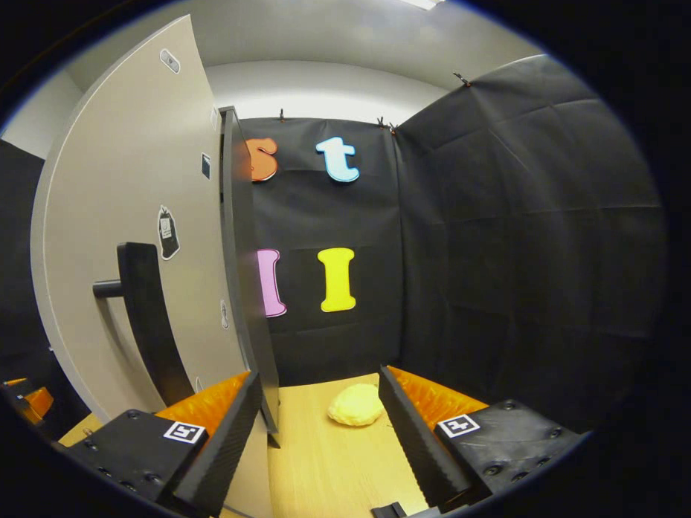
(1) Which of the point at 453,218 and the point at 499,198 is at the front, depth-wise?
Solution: The point at 499,198.
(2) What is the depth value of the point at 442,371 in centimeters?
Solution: 88.0 centimeters.
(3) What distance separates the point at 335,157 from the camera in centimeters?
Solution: 119.2 centimeters.
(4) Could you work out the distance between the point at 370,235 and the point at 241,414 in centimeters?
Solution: 114.8 centimeters.
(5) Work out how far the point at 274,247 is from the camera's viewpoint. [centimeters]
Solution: 104.4 centimeters.
